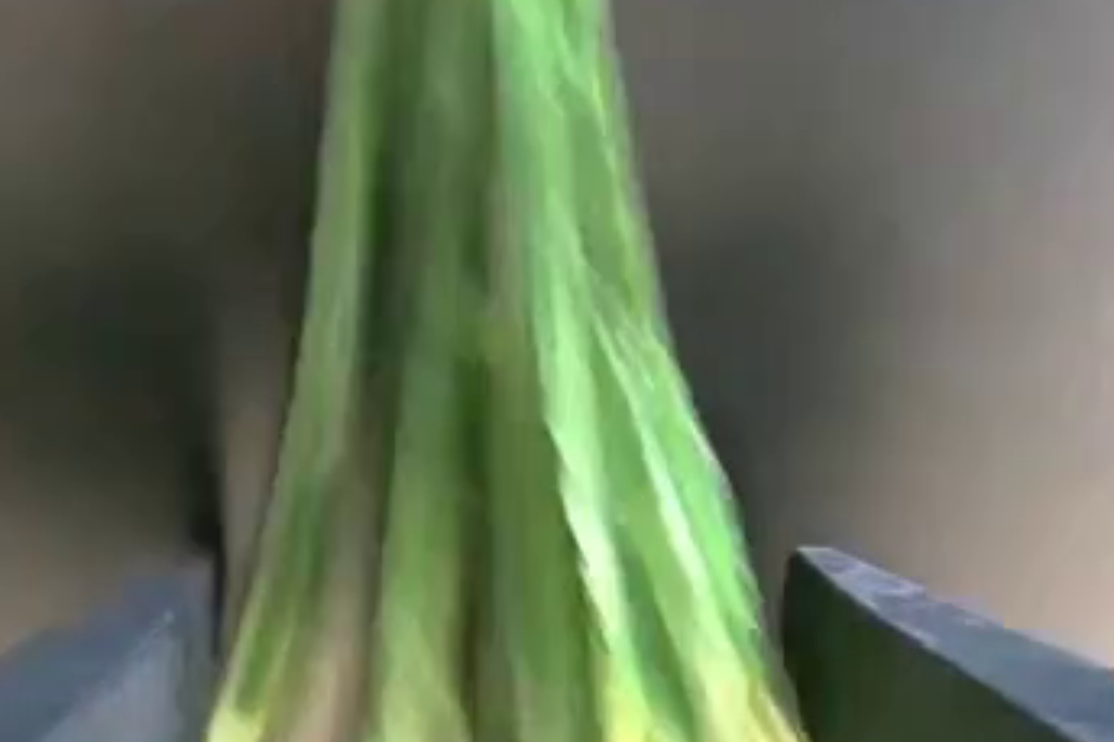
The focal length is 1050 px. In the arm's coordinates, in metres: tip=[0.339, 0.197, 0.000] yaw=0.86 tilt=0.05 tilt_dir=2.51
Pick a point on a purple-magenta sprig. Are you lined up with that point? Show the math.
Purple-magenta sprig: at (500, 500)
Where the gripper would land: (525, 606)
Offset right in the image ≈ -0.004 m
Offset up in the image ≈ 0.014 m
Image right, in the arm's axes = (cos(yaw), sin(yaw)) = (cos(0.86), sin(0.86)) = (0.652, 0.758)
Image up, in the arm's axes = (-sin(yaw), cos(yaw)) = (-0.758, 0.652)
Move = offset right × image right + offset up × image up = -0.004 × (0.652, 0.758) + 0.014 × (-0.758, 0.652) = (-0.013, 0.006) m
Goal = tip + move = (0.339, 0.197) + (-0.013, 0.006) = (0.326, 0.203) m
Distance to move = √((-0.013)² + 0.006²) = 0.014 m
Lined up (within 0.02 m)? 0.014 < 0.02, so yes
